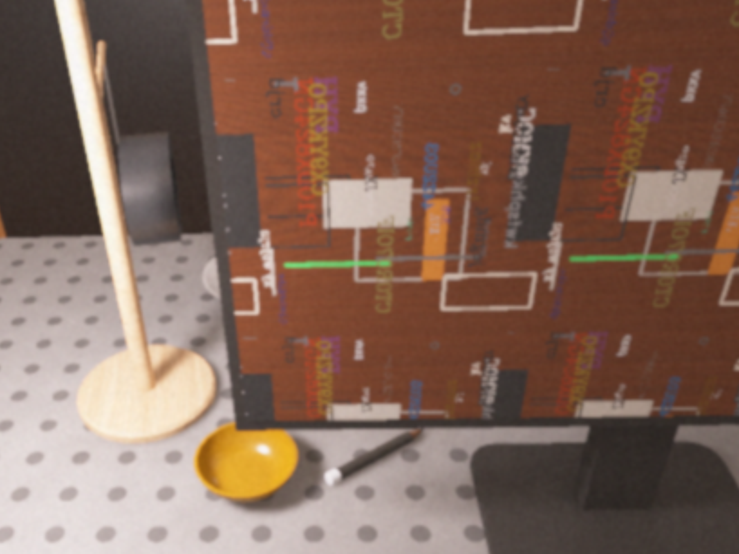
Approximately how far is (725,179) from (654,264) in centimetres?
6.4

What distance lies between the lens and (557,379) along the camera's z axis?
1.834ft

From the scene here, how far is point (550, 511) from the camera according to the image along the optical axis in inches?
25.59

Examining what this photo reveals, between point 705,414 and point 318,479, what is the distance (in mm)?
314

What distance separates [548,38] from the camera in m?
0.426

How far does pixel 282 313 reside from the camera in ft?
1.686

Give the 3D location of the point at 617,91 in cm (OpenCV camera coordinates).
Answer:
(13.5, -10.2, 44.5)

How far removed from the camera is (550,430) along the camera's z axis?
0.744 metres

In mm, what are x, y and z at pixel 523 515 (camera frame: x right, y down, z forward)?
(125, 197, 646)

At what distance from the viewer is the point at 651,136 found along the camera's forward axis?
0.461 meters

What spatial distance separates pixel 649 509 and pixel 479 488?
0.446 ft

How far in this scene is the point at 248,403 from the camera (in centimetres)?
55.6

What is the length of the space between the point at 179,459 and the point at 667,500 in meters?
0.423

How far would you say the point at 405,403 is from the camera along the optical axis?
564mm

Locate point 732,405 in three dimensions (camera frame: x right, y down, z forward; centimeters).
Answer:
(25.8, 9.3, 58.1)

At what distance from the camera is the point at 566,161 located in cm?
46.6

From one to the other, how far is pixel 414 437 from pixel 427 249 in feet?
0.928
